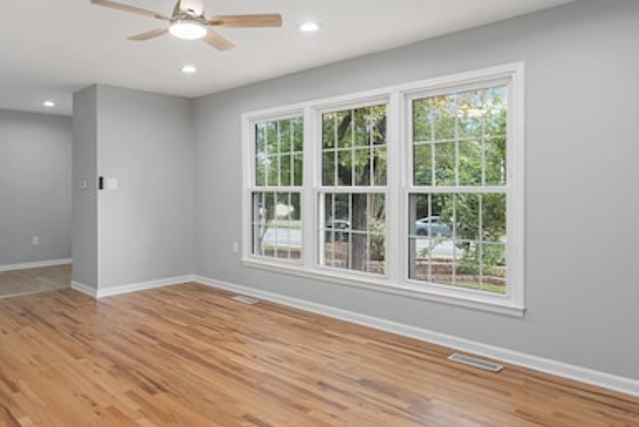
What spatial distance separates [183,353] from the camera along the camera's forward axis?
145 inches

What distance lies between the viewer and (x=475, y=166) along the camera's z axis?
3999 mm

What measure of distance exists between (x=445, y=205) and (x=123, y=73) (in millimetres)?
3527

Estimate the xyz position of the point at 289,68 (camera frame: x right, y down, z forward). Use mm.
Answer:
(-340, -1540, 4951)

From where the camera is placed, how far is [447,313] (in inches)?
161

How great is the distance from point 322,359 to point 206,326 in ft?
4.22

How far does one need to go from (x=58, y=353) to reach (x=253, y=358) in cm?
153

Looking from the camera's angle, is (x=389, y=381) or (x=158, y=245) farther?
(x=158, y=245)

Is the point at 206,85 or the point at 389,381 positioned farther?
the point at 206,85

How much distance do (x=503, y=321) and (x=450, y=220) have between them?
0.86 m

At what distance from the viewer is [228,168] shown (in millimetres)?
5906

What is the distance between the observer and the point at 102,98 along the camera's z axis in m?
5.26

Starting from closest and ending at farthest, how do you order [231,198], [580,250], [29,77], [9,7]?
[9,7], [580,250], [29,77], [231,198]

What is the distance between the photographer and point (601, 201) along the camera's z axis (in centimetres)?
339

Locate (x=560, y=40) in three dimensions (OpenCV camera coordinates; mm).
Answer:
(1619, -1199, 3468)

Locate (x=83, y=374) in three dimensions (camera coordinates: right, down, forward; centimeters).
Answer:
(-165, 112, 317)

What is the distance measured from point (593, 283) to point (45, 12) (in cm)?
414

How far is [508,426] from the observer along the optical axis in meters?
2.83

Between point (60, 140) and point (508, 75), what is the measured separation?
687cm

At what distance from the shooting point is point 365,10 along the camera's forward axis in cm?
334

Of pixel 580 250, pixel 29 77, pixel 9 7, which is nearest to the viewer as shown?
pixel 9 7

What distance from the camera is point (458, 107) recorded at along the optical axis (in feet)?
13.4

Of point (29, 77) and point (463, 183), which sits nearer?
point (463, 183)
